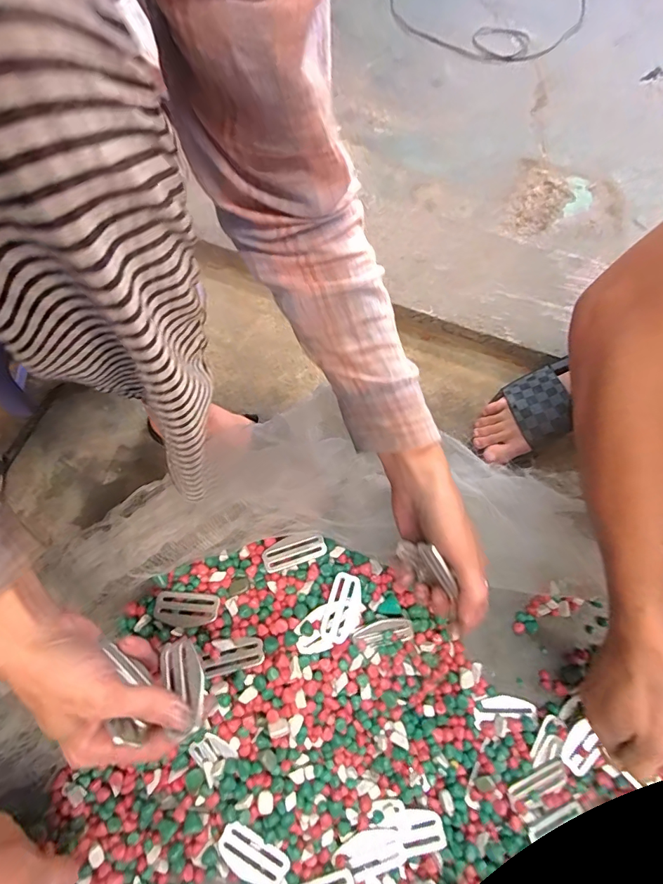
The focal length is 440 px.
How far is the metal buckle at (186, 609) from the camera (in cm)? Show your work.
Edges: (153, 608), (218, 613)
Physical span: about 5.9 cm
Span in pixels = sqrt((218 - 153)^2 + (613 - 608)^2) = 65 px
Distance = focal length * physical span / span in pixels = 440 * 5.9 / 65 = 39.9 cm
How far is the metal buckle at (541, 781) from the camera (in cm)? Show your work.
Edges: (508, 798), (566, 770)
Physical span: about 5.7 cm
Span in pixels = sqrt((566 - 508)^2 + (798 - 770)^2) = 64 px
Distance = focal length * physical span / span in pixels = 440 * 5.7 / 64 = 39.2 cm
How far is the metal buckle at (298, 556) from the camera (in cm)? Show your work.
Edges: (263, 562), (324, 541)
Physical span: about 6.2 cm
Span in pixels = sqrt((324 - 263)^2 + (562 - 541)^2) = 65 px
Distance = focal length * physical span / span in pixels = 440 * 6.2 / 65 = 42.0 cm
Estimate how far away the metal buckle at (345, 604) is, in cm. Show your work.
Edges: (355, 576), (331, 644)
Physical span: about 6.5 cm
Span in pixels = sqrt((355 - 331)^2 + (644 - 576)^2) = 72 px
Distance = focal length * physical span / span in pixels = 440 * 6.5 / 72 = 39.7 cm
